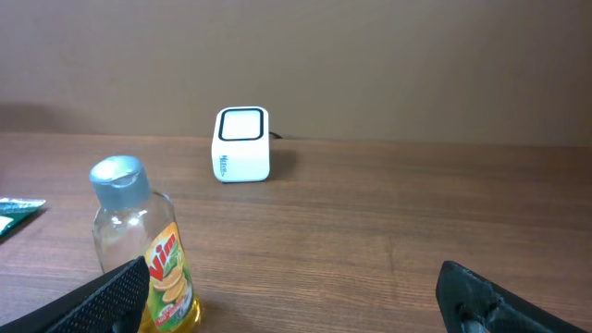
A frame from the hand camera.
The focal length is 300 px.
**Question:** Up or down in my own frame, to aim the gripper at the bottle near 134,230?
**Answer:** down

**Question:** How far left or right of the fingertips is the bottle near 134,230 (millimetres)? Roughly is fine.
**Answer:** 105 millimetres left

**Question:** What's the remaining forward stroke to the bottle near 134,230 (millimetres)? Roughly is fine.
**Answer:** 89 millimetres

